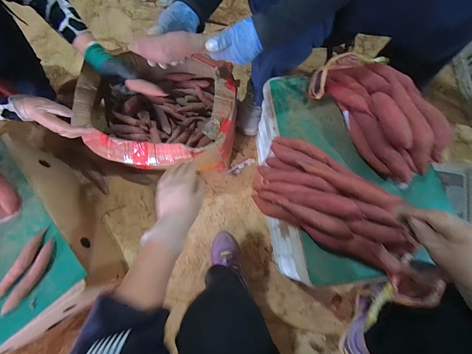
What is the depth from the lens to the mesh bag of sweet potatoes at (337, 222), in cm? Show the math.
Edges: (259, 166), (445, 290)
Actual span across the view: about 42.4 cm
Span in pixels = sqrt((445 - 259)^2 + (290 - 166)^2) = 224 px
Focal length: about 240 px
Depth = focal length * actual span / span in pixels = 240 * 42.4 / 224 = 45.4 cm
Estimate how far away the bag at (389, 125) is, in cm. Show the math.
Edges: (327, 61), (426, 170)
Actual span across the view: about 32.5 cm
Span in pixels = sqrt((426 - 327)^2 + (170 - 61)^2) = 147 px
Depth = focal length * actual span / span in pixels = 240 * 32.5 / 147 = 53.1 cm
